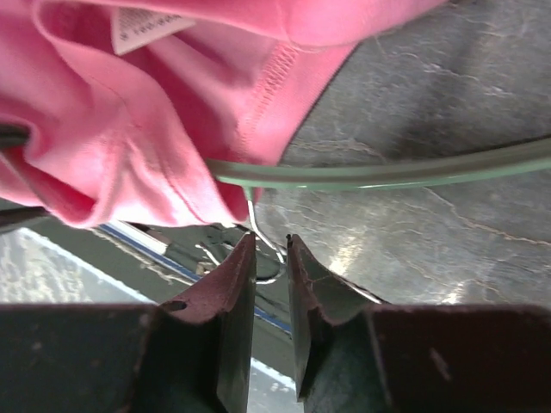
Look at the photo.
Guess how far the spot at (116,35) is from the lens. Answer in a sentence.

From the lens, the spot at (116,35) is about 117 millimeters away.

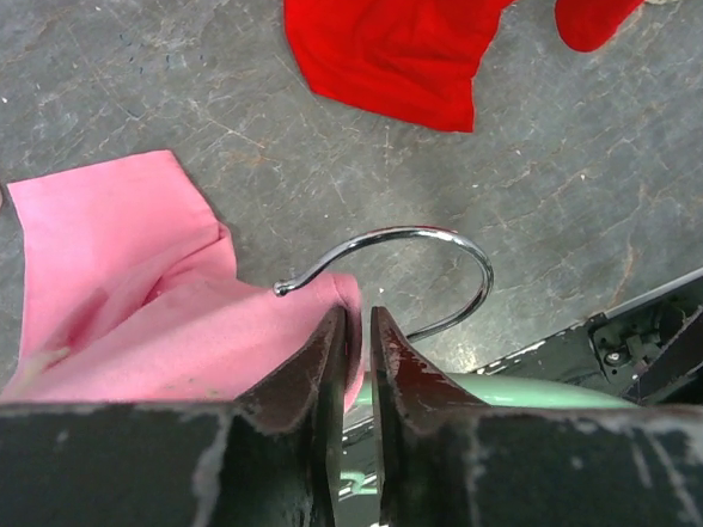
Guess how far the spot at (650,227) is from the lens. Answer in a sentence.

From the lens, the spot at (650,227) is about 515 millimeters away.

